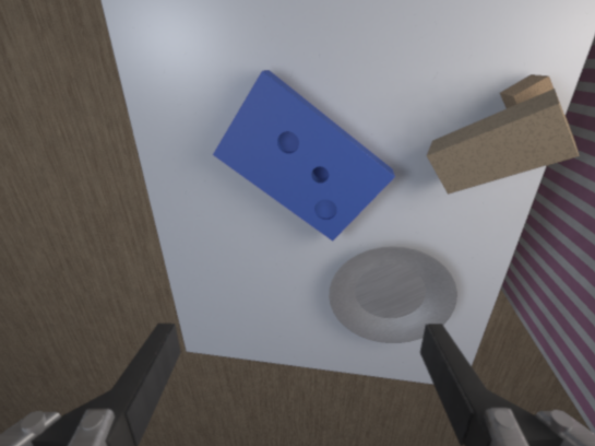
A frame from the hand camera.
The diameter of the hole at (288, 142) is 2.8 cm.
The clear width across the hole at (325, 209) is 3.1 cm.
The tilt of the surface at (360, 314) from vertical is 70 deg.
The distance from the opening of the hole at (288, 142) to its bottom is 1.0 cm.
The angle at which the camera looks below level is 60 deg.
